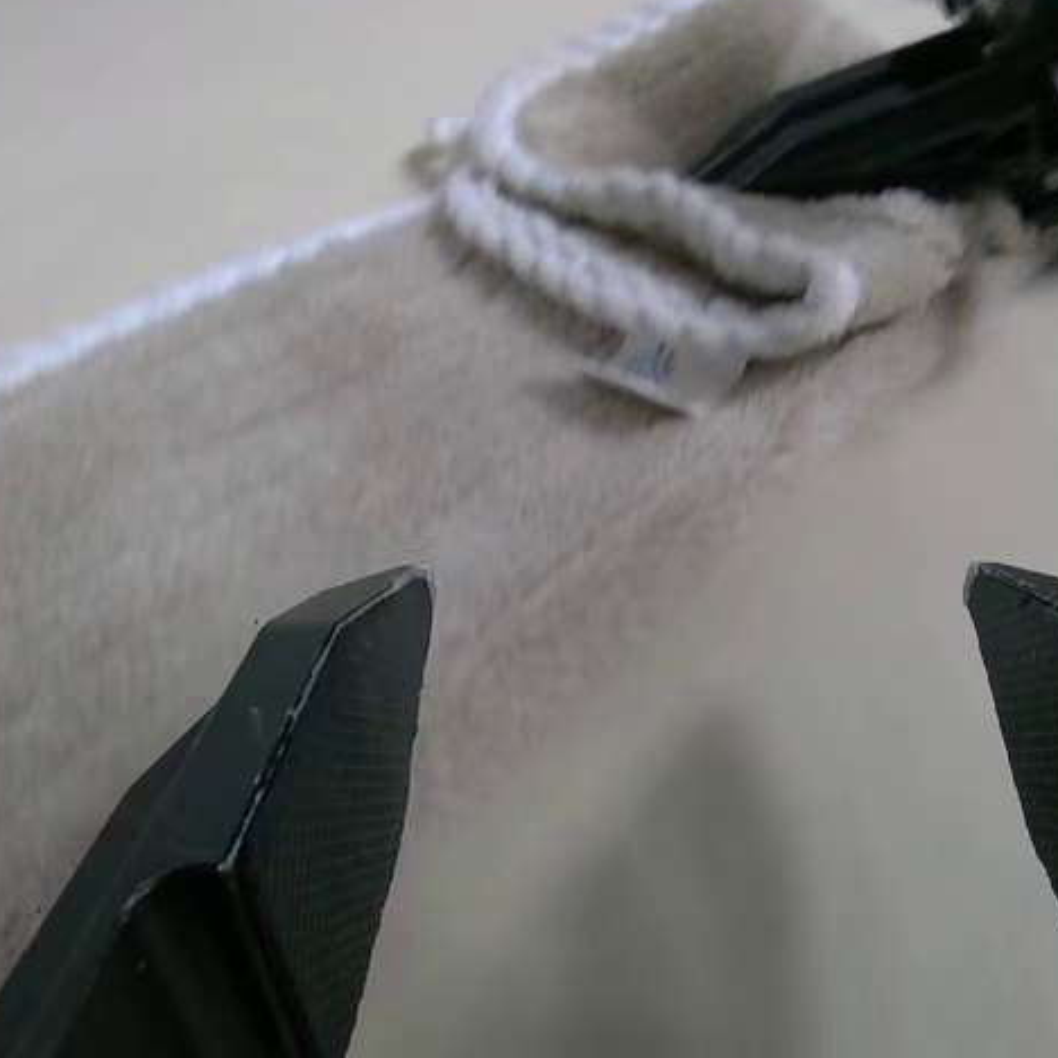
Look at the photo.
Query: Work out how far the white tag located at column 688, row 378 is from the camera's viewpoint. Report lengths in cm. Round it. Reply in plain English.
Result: Relative to the camera, the white tag located at column 688, row 378 sits at a depth of 17 centimeters.
